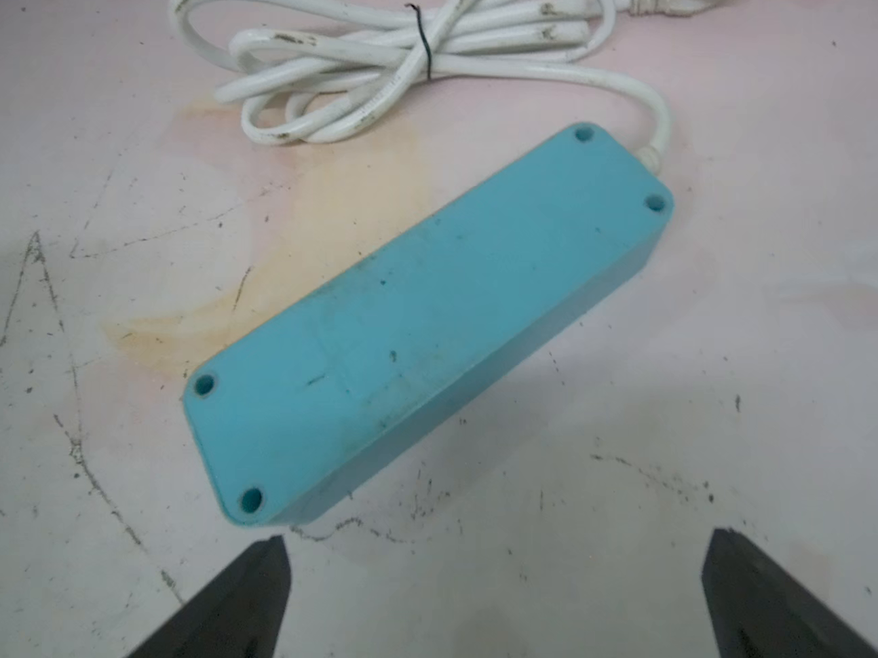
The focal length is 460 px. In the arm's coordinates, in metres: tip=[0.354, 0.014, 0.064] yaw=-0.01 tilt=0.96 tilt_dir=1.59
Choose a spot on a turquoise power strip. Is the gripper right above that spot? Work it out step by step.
Turquoise power strip: at (430, 320)
Where the gripper would land: (499, 564)
Offset right in the image: about -0.021 m
Offset up in the image: about 0.060 m
Image right, in the arm's axes = (cos(yaw), sin(yaw)) = (cos(-0.01), sin(-0.01)) = (1.000, -0.010)
Image up, in the arm's axes = (-sin(yaw), cos(yaw)) = (0.010, 1.000)
Move = offset right * image right + offset up * image up = -0.021 * (1.000, -0.010) + 0.060 * (0.010, 1.000) = (-0.020, 0.060) m
Goal = tip + move = (0.354, 0.014) + (-0.020, 0.060) = (0.334, 0.074) m
Distance to move = sqrt((-0.020)^2 + 0.060^2) = 0.063 m
Lined up (within 0.02 m)? 0.063 >= 0.02, so no
